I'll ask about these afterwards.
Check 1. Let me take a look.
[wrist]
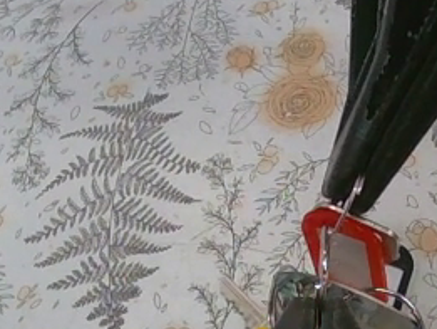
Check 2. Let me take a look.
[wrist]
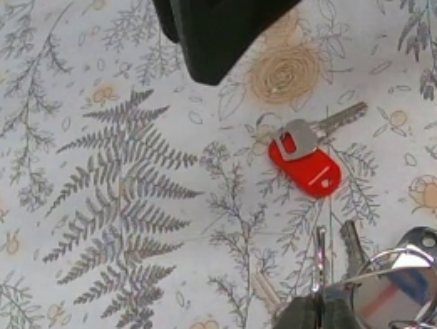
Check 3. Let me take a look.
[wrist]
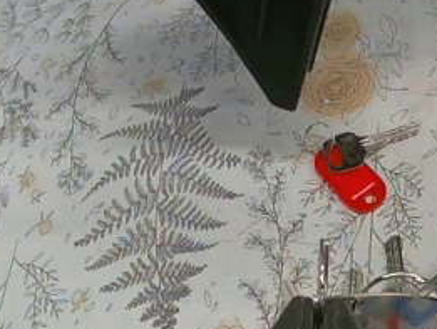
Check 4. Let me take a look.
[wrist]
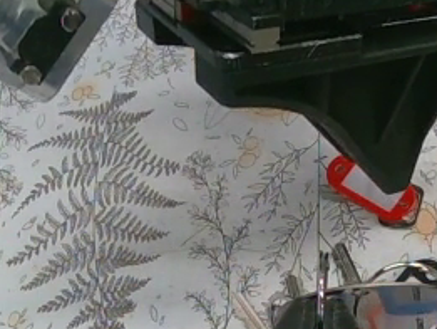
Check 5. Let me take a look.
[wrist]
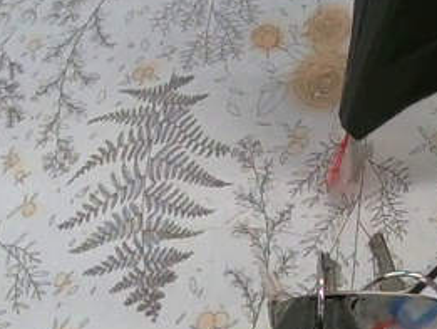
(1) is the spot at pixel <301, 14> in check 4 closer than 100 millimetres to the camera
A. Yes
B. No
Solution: B
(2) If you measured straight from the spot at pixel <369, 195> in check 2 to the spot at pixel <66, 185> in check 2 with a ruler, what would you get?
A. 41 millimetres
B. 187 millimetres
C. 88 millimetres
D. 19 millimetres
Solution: B
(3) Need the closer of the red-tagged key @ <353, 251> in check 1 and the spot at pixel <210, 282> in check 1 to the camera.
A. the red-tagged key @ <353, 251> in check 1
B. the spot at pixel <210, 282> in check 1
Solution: A
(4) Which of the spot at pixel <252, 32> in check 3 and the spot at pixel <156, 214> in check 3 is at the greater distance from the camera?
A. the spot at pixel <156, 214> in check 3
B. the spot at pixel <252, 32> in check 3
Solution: A
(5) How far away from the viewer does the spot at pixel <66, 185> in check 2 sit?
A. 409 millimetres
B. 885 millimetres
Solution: A
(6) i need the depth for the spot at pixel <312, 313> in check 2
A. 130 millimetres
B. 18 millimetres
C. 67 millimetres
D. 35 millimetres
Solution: A
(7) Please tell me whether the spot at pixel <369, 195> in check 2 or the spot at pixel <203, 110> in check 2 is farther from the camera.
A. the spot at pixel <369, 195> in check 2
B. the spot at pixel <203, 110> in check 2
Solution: B
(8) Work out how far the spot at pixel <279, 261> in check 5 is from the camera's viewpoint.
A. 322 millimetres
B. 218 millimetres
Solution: A
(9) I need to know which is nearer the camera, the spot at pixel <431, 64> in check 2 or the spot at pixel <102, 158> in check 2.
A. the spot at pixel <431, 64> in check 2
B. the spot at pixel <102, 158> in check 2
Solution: A
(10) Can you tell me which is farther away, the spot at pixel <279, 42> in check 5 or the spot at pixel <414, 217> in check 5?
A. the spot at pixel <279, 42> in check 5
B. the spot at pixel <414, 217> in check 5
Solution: A
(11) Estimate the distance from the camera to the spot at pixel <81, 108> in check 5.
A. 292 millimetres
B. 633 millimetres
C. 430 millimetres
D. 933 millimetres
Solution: C
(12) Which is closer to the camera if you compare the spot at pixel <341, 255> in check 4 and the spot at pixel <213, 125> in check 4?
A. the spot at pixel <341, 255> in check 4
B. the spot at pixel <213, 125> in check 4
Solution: A
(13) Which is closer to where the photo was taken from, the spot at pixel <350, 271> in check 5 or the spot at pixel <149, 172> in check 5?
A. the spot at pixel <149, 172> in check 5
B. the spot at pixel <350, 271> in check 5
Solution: B
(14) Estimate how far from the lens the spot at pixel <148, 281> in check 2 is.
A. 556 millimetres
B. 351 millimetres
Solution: B
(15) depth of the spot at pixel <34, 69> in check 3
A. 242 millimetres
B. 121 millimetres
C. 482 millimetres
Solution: C
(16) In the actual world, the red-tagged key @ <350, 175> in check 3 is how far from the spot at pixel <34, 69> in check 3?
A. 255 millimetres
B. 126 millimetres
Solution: A
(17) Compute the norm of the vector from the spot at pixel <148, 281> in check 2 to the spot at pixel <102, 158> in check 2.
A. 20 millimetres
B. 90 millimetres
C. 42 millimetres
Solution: B
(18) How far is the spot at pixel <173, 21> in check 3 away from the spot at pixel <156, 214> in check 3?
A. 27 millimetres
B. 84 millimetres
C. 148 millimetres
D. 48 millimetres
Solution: C
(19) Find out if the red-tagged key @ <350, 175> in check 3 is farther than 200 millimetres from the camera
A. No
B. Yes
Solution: B
